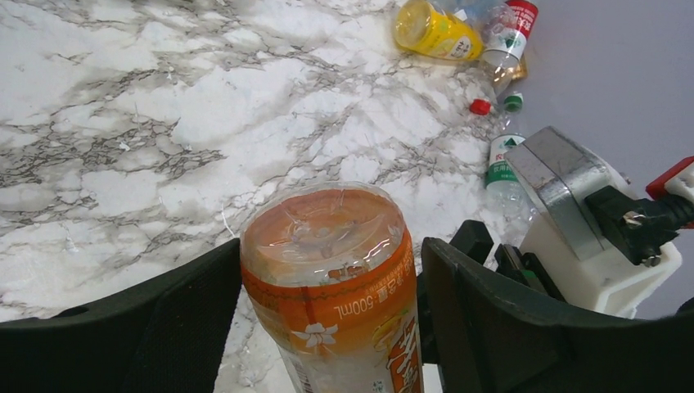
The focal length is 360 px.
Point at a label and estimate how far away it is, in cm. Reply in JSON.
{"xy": [343, 329], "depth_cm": 11.5}
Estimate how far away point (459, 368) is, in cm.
10.3
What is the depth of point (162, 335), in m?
0.081
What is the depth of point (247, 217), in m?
0.376
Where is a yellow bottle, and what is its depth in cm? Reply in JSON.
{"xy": [432, 33], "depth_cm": 51.5}
